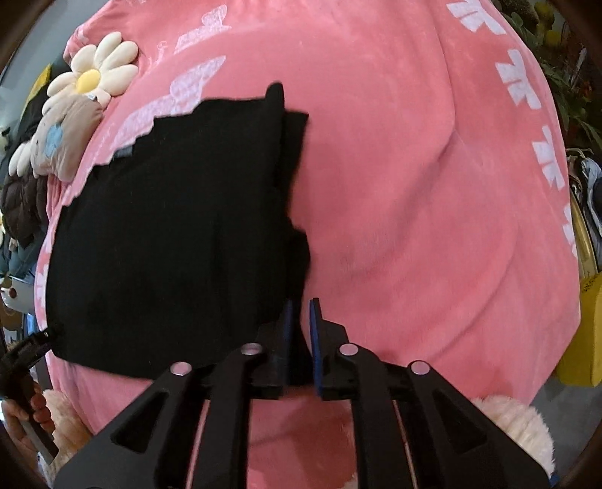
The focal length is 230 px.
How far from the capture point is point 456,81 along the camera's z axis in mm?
210

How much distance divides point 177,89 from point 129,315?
0.32 metres

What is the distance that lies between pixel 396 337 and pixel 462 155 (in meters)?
0.19

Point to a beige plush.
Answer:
(64, 139)

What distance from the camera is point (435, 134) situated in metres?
0.17

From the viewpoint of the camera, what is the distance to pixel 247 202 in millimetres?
151

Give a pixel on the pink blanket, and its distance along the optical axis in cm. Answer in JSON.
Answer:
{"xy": [414, 188], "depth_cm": 14.8}

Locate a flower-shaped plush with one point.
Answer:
(94, 77)

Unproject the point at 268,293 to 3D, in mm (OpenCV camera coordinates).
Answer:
(-19, 29, 134)

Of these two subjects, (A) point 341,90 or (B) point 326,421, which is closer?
(B) point 326,421

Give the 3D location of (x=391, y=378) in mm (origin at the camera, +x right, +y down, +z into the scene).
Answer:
(32, 48, 68)

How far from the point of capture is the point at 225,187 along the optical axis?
158 millimetres

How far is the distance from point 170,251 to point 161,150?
0.12m

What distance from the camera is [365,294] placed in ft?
0.43

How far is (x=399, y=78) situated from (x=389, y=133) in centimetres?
13.5

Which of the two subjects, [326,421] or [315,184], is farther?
[315,184]

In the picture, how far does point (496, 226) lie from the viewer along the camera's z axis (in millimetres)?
142

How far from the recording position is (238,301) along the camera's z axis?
0.14 m

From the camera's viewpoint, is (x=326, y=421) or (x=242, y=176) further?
(x=242, y=176)

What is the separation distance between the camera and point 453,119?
19.0cm
